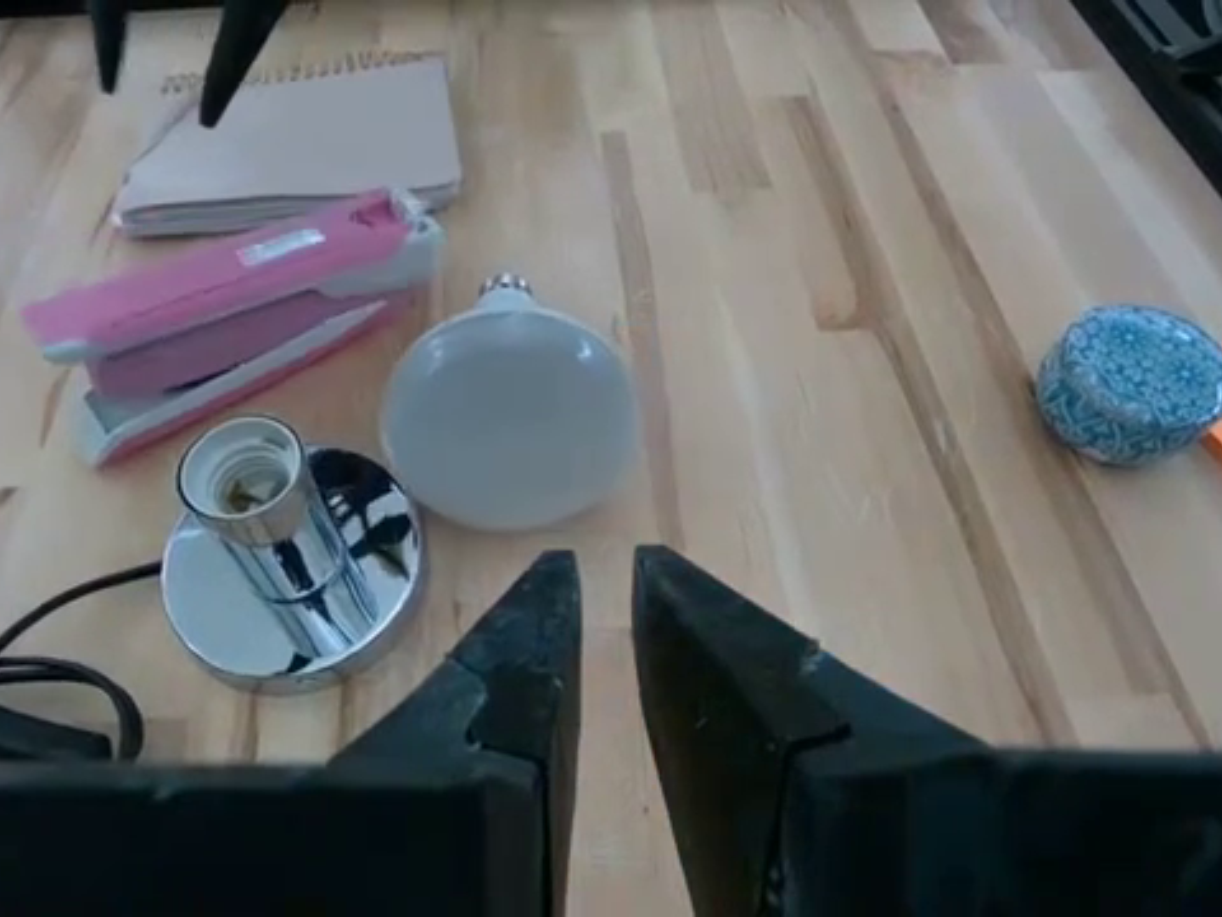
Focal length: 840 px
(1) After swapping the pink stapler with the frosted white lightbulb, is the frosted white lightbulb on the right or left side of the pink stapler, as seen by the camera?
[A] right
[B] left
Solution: B
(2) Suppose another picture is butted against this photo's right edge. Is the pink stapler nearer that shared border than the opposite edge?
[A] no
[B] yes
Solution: A
